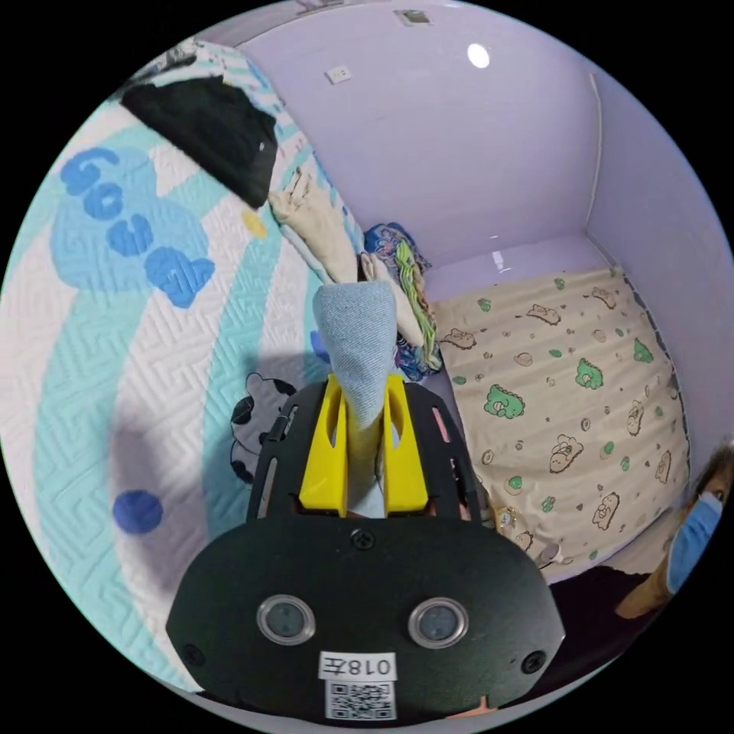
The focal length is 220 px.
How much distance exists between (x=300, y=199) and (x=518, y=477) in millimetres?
1858

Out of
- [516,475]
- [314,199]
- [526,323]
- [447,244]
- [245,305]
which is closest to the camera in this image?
[245,305]

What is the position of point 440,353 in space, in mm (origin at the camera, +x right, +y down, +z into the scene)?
(579, -155, 1671)

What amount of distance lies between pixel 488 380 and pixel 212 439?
1580 mm

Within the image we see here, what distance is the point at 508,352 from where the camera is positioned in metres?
1.41

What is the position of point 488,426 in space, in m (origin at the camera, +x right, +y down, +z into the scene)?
(0.830, 0.368, 1.325)

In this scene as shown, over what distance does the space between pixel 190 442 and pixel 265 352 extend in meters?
0.17

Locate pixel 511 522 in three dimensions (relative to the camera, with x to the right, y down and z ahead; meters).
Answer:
(0.920, 0.968, 1.002)

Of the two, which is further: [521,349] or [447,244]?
[447,244]

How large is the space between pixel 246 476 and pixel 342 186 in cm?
178.3

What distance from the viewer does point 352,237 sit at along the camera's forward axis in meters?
1.22

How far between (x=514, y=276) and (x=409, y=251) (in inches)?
42.00

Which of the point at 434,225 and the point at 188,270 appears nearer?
the point at 188,270

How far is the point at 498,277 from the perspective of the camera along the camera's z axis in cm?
173.4

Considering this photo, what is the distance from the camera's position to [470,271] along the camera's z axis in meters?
1.88

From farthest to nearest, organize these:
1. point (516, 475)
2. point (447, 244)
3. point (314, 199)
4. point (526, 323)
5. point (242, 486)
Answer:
point (447, 244) → point (526, 323) → point (516, 475) → point (314, 199) → point (242, 486)

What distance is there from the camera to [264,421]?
24.3cm

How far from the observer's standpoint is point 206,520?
0.13 meters

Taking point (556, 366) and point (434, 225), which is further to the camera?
point (434, 225)

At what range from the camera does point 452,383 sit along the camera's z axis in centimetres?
148.0

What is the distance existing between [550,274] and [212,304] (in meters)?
2.37

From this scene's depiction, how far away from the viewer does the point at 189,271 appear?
0.19m

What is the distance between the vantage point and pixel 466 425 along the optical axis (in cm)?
138.2
